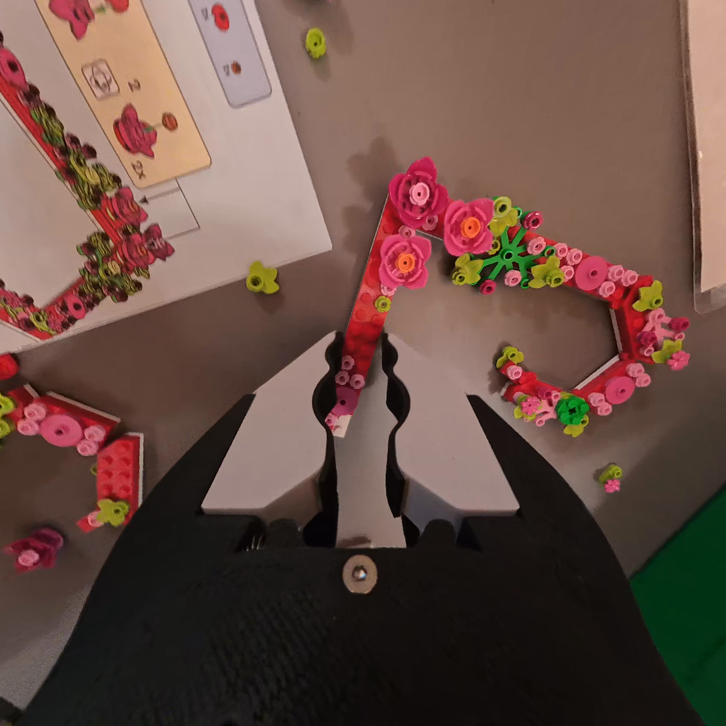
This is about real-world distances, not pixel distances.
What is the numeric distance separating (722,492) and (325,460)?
0.299 metres

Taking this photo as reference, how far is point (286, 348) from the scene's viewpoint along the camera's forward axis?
0.155m

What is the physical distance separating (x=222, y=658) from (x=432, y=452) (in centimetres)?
5.4

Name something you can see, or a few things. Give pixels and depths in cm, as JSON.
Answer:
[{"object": "grey table", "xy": [511, 98], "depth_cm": 13.2}, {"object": "dark pink flower", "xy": [35, 546], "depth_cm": 16.1}]

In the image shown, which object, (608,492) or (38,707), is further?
(608,492)

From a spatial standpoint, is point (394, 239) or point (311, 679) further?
point (394, 239)

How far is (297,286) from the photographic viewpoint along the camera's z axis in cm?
14.6

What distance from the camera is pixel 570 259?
0.143 meters

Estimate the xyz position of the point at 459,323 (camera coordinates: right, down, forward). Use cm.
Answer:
(5.0, -2.1, 16.0)

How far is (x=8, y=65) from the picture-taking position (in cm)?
10.8

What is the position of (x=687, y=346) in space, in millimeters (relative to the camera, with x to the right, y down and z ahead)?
(188, -9, 176)

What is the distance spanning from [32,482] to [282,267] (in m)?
0.176

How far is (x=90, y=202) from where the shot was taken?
0.414 ft

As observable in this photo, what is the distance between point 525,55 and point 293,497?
189 millimetres

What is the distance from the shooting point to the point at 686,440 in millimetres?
197

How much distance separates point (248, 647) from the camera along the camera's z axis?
0.043m

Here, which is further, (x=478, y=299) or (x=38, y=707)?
(x=478, y=299)

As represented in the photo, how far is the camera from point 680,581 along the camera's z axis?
0.206 meters
